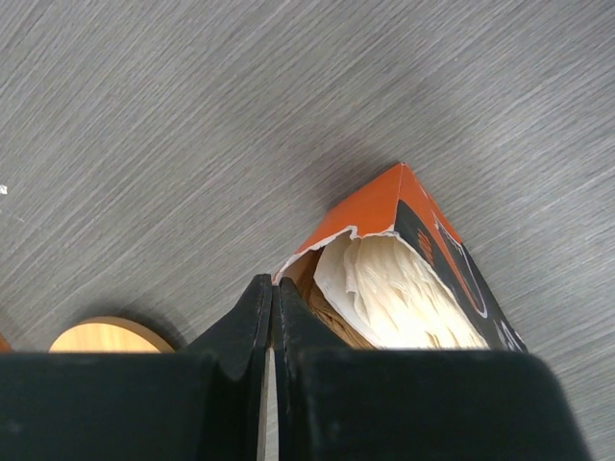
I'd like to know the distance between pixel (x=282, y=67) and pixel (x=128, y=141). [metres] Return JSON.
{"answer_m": 0.113}
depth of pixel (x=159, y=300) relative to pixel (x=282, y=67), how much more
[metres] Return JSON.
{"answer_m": 0.052}
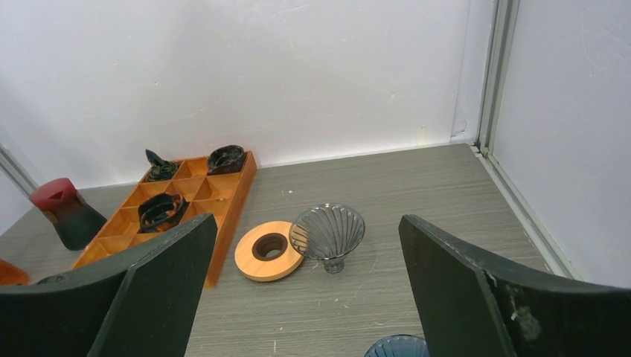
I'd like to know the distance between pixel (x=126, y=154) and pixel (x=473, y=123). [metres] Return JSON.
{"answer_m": 0.841}
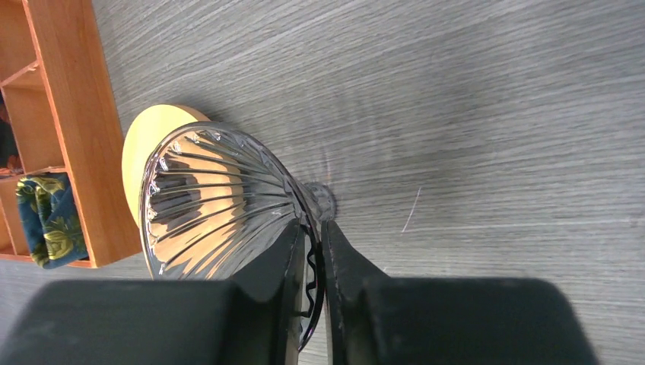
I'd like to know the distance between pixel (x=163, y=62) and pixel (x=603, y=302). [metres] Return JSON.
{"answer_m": 0.311}
